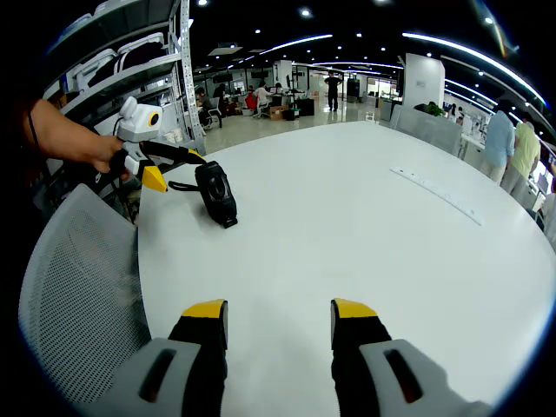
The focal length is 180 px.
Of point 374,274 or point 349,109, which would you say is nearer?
point 374,274

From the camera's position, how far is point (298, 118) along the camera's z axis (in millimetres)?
4109

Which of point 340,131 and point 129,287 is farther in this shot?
point 340,131

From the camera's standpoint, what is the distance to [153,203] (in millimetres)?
365

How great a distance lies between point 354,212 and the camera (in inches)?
11.58

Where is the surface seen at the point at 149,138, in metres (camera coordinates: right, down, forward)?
(-0.235, -0.138, 0.247)

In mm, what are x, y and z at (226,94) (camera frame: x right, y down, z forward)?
(-1750, -3901, 4810)

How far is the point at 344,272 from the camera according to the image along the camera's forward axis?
0.686ft

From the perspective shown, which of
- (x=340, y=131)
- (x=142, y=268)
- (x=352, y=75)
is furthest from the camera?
(x=352, y=75)

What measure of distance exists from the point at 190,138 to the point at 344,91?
578.1 centimetres

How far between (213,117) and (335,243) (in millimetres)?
4922

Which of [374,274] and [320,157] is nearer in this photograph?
[374,274]

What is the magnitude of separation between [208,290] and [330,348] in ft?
0.51

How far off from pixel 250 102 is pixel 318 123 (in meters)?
2.16

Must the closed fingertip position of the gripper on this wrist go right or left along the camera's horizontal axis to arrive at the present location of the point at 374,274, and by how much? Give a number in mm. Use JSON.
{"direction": "right", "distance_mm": 114}

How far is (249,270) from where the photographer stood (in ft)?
0.73

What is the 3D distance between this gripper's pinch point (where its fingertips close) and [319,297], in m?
0.08

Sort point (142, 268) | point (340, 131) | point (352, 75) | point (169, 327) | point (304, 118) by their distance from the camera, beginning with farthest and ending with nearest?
point (352, 75), point (304, 118), point (340, 131), point (142, 268), point (169, 327)

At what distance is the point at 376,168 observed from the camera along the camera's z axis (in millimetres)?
424

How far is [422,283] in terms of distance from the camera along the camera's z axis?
17.6 cm

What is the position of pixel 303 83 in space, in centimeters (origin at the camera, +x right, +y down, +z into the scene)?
(73.7, -421.2, 476.7)

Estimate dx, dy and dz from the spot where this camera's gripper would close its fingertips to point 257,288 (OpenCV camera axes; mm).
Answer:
(-31, 24, 76)

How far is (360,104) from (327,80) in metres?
1.26

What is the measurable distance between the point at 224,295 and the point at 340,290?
13.6cm

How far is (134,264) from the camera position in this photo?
235 mm

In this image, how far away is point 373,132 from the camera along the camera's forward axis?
72.3 centimetres

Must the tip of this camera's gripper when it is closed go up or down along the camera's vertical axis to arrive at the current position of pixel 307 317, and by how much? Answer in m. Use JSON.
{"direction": "down", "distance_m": 0.046}
